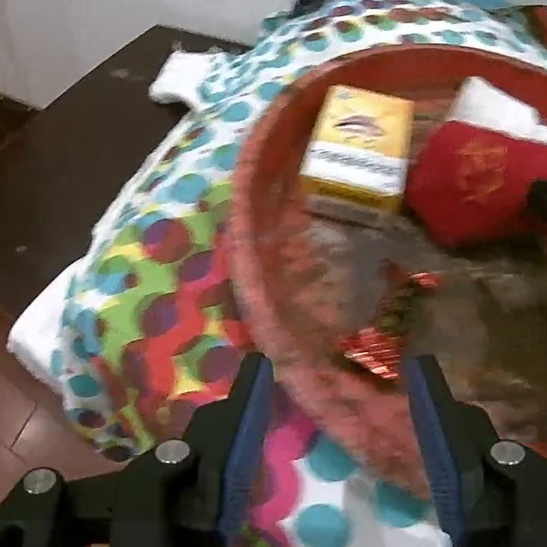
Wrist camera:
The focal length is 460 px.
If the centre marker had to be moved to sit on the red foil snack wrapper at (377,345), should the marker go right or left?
Right.
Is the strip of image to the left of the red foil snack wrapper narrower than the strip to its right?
No.
